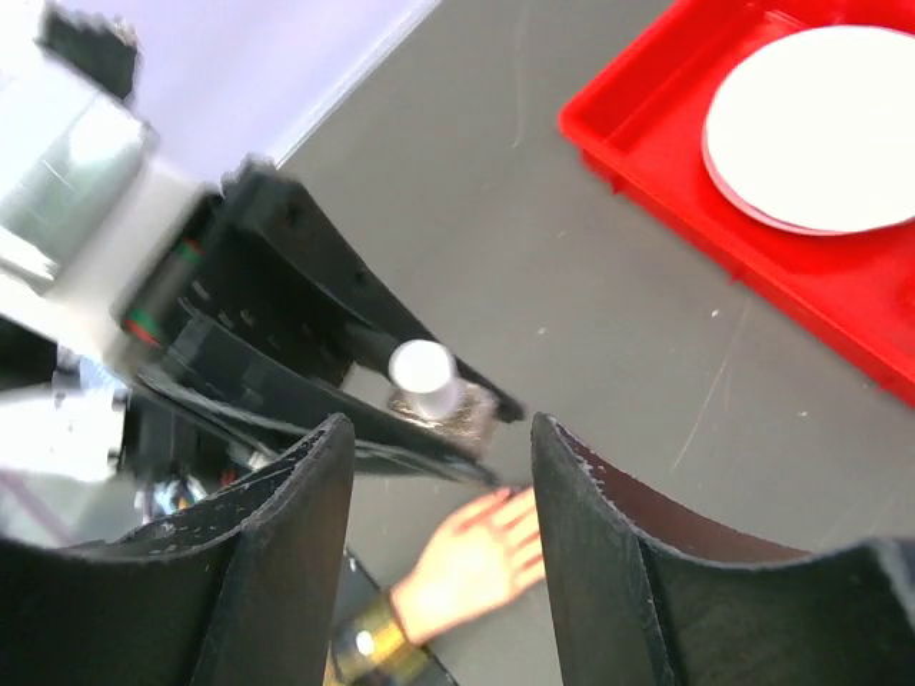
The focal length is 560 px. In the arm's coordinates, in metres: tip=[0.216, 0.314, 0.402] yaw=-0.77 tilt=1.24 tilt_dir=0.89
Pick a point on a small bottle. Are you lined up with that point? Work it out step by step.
Small bottle: pixel (433, 399)
Where the gripper would land if lowered vertically: (482, 454)
Offset right in the image: about -0.008 m
Offset up in the image: about 0.011 m
Image right, in the arm's axes = (cos(yaw), sin(yaw)) = (cos(-0.77), sin(-0.77)) = (0.718, -0.696)
Image up, in the arm's axes = (-sin(yaw), cos(yaw)) = (0.696, 0.718)
Move = offset right * image right + offset up * image up = -0.008 * (0.718, -0.696) + 0.011 * (0.696, 0.718) = (0.002, 0.013) m
Target = tip + move = (0.216, 0.314) + (0.002, 0.013) = (0.218, 0.327) m
Distance to move = sqrt(0.002^2 + 0.013^2) = 0.013 m
Lined up (within 0.02 m)? 0.013 < 0.02, so yes
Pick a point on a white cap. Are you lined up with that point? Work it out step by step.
White cap: pixel (421, 368)
Where the gripper would land if lowered vertically: (482, 454)
Offset right in the image: about -0.007 m
Offset up in the image: about 0.016 m
Image right, in the arm's axes = (cos(yaw), sin(yaw)) = (cos(-0.77), sin(-0.77)) = (0.718, -0.696)
Image up, in the arm's axes = (-sin(yaw), cos(yaw)) = (0.696, 0.718)
Move = offset right * image right + offset up * image up = -0.007 * (0.718, -0.696) + 0.016 * (0.696, 0.718) = (0.006, 0.016) m
Target = tip + move = (0.216, 0.314) + (0.006, 0.016) = (0.222, 0.330) m
Distance to move = sqrt(0.006^2 + 0.016^2) = 0.017 m
Lined up (within 0.02 m)? 0.017 < 0.02, so yes
